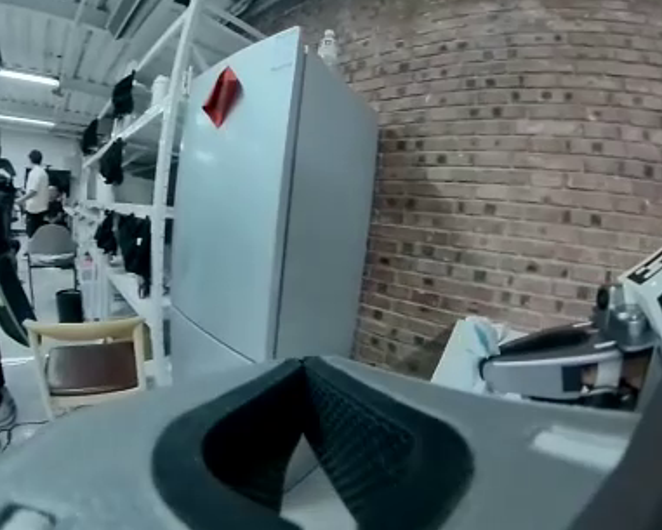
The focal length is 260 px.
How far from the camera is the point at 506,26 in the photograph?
666 millimetres

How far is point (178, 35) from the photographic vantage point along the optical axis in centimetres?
81.9

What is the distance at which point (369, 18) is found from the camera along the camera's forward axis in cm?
94.7

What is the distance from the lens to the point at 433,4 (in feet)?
2.575

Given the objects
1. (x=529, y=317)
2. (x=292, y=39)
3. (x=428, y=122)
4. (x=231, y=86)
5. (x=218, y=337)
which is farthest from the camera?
(x=428, y=122)

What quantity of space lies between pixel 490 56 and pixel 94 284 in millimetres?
2536

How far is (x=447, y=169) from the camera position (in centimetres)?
89.0

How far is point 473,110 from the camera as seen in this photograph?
0.805m

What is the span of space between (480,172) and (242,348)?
947mm

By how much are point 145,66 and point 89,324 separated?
1.376 meters

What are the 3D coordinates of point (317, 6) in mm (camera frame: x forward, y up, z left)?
(1082, 1470, 49)

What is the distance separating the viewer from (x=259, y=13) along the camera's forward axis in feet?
4.335

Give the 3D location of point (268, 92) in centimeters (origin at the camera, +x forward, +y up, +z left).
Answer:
(53.5, 41.0, 14.5)

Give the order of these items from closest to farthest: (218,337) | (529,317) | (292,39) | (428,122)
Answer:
(292,39) < (218,337) < (529,317) < (428,122)

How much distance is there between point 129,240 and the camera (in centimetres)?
79.4

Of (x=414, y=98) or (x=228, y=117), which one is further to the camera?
(x=414, y=98)

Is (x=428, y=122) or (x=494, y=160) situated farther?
(x=428, y=122)

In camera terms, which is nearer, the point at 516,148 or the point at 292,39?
the point at 292,39

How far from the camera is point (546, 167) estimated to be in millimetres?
711

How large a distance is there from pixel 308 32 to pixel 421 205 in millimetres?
1181

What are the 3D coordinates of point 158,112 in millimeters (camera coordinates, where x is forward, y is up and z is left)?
(788, 585, 664)

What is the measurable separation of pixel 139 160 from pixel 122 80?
0.516 meters

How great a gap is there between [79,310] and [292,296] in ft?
7.249
